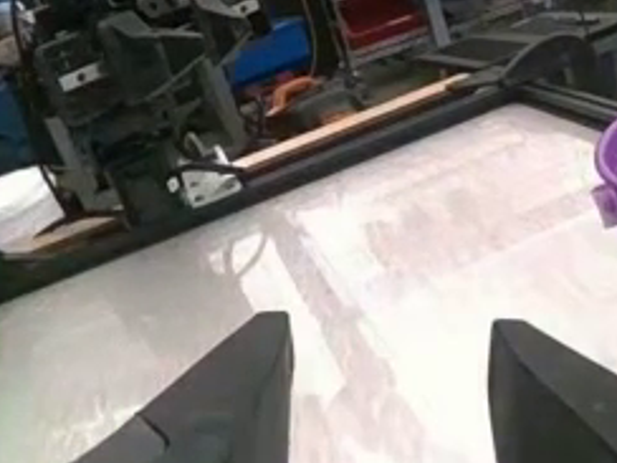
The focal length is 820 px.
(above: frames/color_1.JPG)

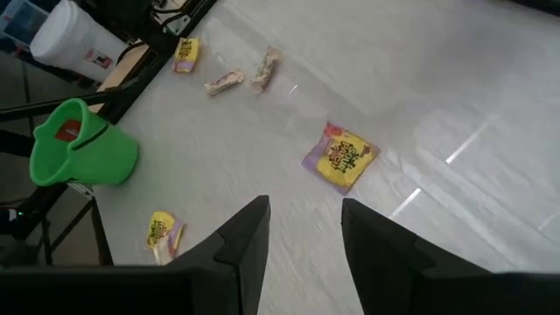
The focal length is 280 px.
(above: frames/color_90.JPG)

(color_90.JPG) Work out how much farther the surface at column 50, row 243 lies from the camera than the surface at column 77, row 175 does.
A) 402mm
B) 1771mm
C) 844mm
B) 1771mm
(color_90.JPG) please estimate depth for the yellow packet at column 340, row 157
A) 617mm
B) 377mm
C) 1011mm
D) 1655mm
B) 377mm
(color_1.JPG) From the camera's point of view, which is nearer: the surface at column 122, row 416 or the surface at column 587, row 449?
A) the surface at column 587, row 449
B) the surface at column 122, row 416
A) the surface at column 587, row 449
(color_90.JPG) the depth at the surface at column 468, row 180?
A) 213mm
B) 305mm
B) 305mm
